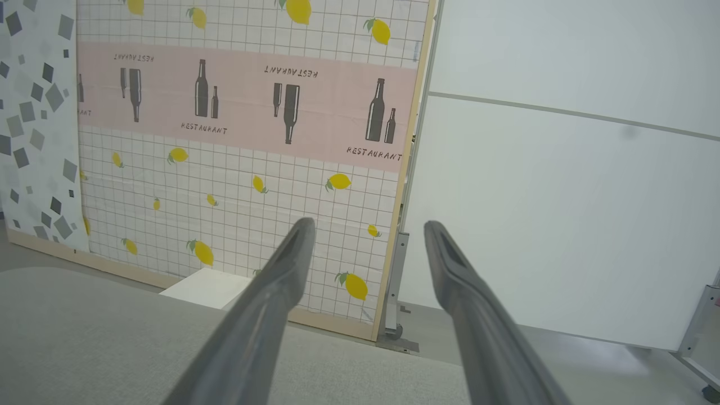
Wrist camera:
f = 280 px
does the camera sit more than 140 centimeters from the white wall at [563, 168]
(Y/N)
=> N
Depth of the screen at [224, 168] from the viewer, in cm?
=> 96.0 centimeters
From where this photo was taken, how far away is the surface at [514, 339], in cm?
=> 6.3 centimeters
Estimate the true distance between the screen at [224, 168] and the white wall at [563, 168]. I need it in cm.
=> 115.8 centimeters
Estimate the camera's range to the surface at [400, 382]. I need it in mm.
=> 401 millimeters
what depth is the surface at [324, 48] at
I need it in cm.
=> 83.5 centimeters
